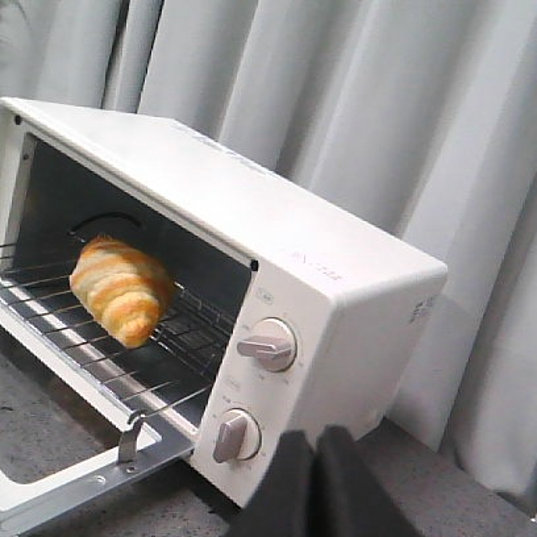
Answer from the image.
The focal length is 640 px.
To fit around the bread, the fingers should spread 8 cm.
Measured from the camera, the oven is 42 cm away.
